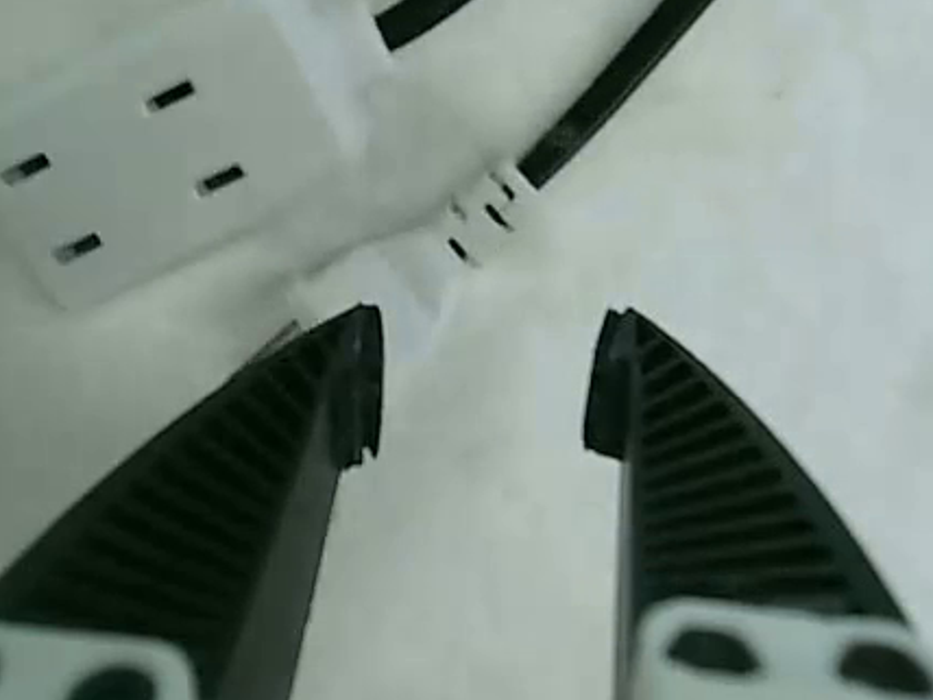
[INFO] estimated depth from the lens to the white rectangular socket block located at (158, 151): 6 in
